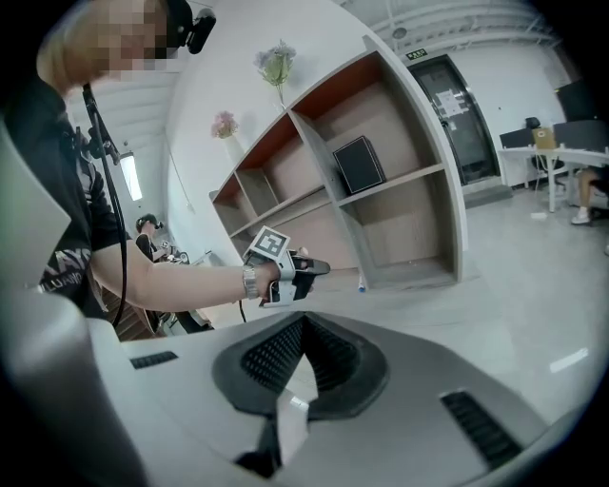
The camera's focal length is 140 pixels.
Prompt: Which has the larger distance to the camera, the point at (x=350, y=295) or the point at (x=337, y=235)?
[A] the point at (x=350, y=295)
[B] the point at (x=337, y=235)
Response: [B]

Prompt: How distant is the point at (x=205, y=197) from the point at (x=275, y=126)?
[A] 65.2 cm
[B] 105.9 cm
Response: [B]

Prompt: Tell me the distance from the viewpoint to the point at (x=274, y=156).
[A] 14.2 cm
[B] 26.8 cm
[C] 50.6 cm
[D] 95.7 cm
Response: [C]

